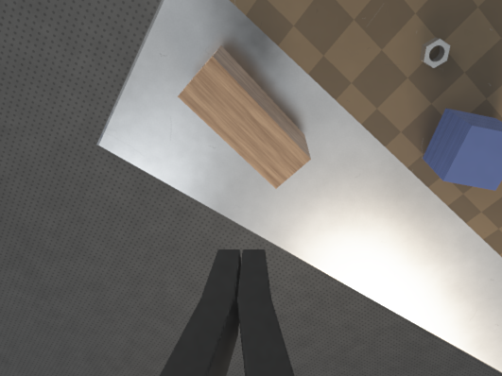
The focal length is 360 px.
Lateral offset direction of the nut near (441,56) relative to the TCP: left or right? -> right
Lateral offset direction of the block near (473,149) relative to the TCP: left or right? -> right
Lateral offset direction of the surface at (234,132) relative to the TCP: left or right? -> left
